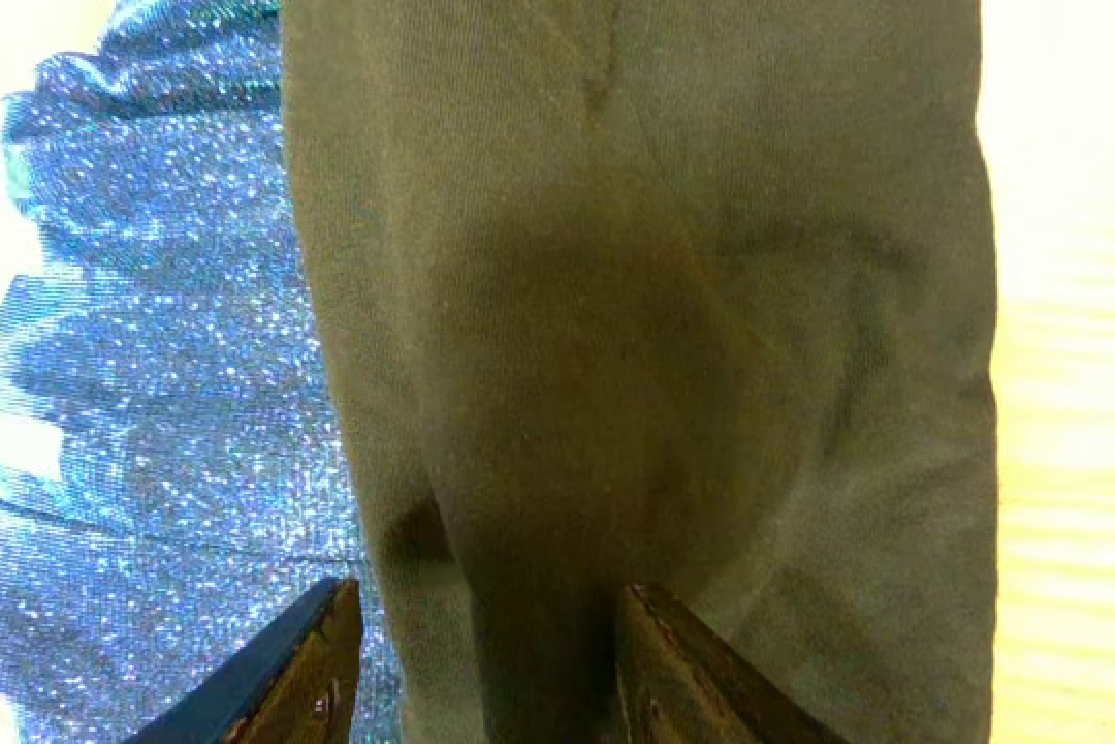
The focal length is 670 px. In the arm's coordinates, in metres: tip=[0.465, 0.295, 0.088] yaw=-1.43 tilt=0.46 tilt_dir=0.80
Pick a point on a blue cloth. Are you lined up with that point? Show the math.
Blue cloth: pixel (135, 559)
Where the gripper would land: (494, 601)
Gap right in the picture: about -0.084 m
Gap up in the picture: about -0.008 m (measured parallel to the ground, though from here the point appears above the landing spot)
Picture right, in the arm's axes = (cos(yaw), sin(yaw)) = (cos(-1.43), sin(-1.43)) = (0.140, -0.990)
Picture up, in the arm's axes = (-sin(yaw), cos(yaw)) = (0.990, 0.140)
Move = gap right * picture right + gap up * picture up = -0.084 * (0.140, -0.990) + (-0.008) * (0.990, 0.140) = (-0.020, 0.082) m
Goal = tip + move = (0.465, 0.295) + (-0.020, 0.082) = (0.445, 0.377) m
Distance to move = sqrt((-0.020)^2 + 0.082^2) = 0.084 m
Lined up (within 0.02 m)? 0.084 >= 0.02, so no
